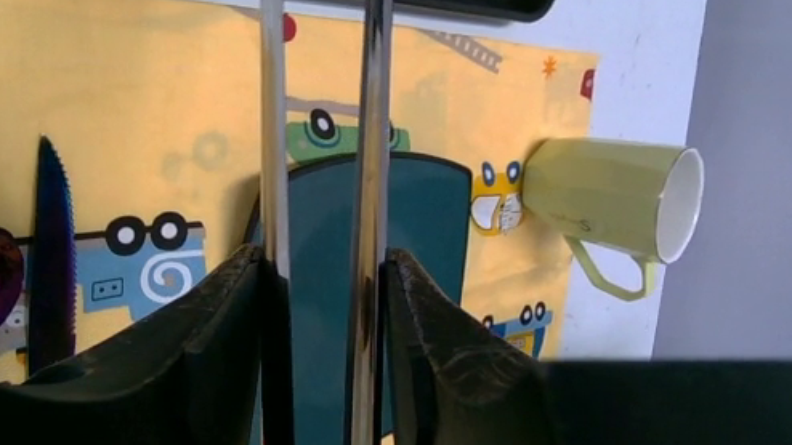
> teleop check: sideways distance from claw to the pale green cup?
right 19.0 centimeters
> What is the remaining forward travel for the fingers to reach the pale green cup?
18.4 centimeters
